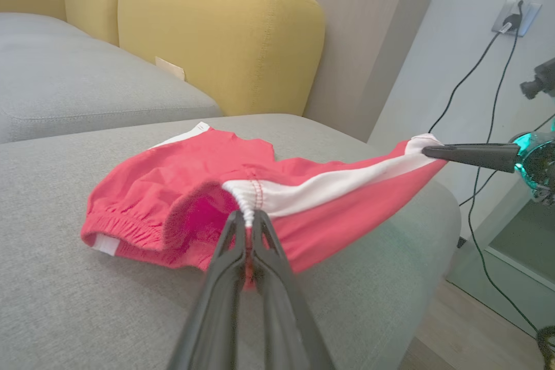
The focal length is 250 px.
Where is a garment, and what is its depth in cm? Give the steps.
Pixel: (163, 201)
Endpoints: (93, 190), (402, 206)
Apparent span = √((402 - 93)² + (206 - 190)²) = 309 px
True span ≈ 25.3 cm
Depth = focal length × true span / apparent span = 250 × 25.3 / 309 = 20.5 cm
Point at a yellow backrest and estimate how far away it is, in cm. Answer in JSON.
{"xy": [243, 44], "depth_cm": 72.6}
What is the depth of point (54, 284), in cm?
17.7
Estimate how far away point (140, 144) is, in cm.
36.9
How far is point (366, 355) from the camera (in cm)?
20.5
